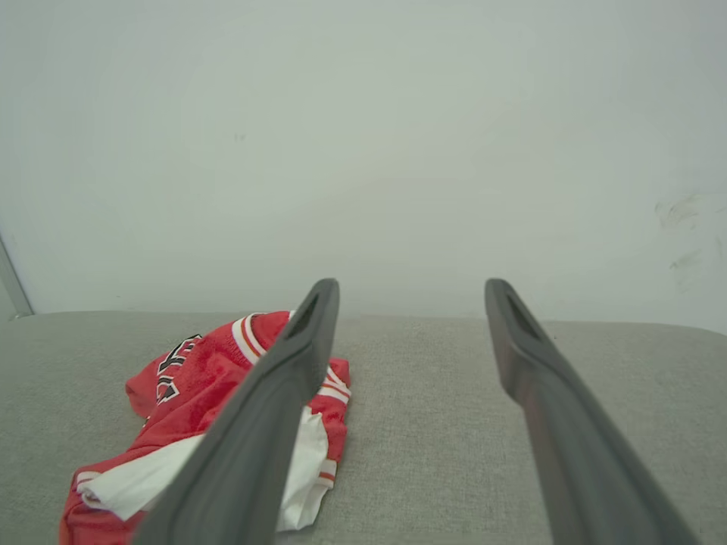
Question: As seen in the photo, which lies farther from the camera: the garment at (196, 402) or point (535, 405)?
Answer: the garment at (196, 402)

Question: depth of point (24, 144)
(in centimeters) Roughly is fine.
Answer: about 79 centimeters

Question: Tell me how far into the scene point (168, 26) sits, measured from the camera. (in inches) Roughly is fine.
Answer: about 25 inches

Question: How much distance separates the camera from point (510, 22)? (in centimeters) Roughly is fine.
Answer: about 50 centimeters

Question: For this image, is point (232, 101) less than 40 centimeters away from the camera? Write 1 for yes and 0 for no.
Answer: 0

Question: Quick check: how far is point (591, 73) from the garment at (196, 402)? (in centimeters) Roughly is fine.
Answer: about 64 centimeters

